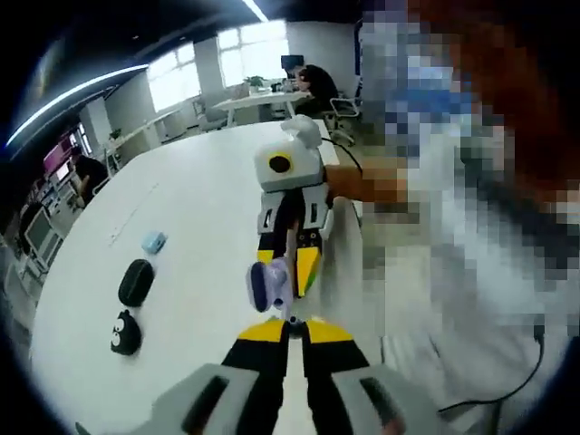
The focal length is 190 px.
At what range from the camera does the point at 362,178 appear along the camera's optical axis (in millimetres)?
302

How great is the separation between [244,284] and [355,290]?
0.150 m

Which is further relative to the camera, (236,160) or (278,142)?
(236,160)

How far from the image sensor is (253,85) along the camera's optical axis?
87.44 inches

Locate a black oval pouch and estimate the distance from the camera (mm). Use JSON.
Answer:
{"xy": [134, 282], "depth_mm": 224}

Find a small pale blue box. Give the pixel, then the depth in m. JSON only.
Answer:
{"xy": [154, 241], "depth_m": 0.292}

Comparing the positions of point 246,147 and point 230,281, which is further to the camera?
point 246,147

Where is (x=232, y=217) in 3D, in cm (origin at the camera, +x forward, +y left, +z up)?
(34.4, 11.5, 2.4)

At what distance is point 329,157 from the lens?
1.580 ft

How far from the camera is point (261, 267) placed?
0.168 m

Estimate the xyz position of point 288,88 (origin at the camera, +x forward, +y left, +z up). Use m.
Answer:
(1.849, 0.064, 1.723)

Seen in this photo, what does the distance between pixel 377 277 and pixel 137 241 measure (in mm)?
477

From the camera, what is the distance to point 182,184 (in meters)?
0.462

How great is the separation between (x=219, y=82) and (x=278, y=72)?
134.8cm

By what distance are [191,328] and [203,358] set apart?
46mm

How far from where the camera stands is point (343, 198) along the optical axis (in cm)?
36.0

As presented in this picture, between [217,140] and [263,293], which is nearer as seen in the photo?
[263,293]

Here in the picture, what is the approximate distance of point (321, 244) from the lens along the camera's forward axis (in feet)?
0.637

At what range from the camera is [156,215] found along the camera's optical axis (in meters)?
0.379
